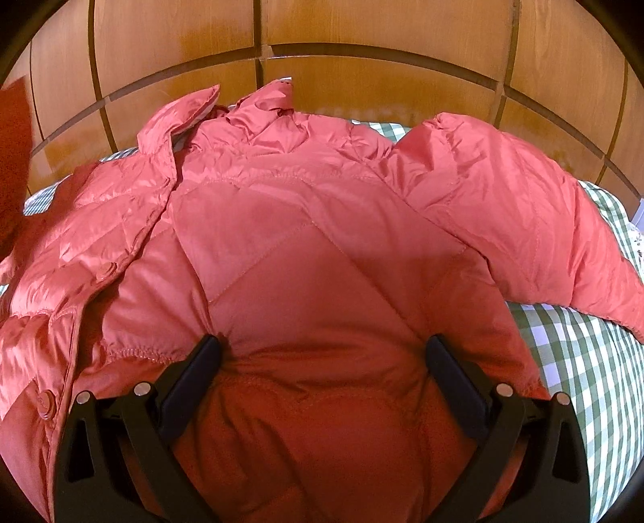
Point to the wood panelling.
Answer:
(362, 35)

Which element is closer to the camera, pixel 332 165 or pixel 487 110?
pixel 332 165

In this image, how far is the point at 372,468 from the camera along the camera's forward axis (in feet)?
0.239

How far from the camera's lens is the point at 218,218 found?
151 mm

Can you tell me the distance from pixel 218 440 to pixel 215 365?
0.114ft

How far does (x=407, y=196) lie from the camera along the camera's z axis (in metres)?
0.166

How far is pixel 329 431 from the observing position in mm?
85

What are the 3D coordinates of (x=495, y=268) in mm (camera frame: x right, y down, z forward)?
(113, -3, 134)

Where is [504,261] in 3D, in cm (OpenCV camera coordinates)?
(12.3, -0.8, 13.6)

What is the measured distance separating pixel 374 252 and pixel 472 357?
0.259ft

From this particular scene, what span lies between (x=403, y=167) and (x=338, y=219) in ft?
0.243

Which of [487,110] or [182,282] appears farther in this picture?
[487,110]

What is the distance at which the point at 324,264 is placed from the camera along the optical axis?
132 mm

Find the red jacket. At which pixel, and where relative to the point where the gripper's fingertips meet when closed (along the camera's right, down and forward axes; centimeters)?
[322,225], offset (-0.1, -6.5, 2.0)

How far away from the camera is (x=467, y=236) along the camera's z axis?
145mm

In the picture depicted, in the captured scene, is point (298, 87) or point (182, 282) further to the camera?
point (298, 87)

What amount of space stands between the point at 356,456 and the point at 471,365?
2.24 inches

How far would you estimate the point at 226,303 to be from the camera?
4.77 inches

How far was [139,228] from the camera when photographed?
15.1 centimetres
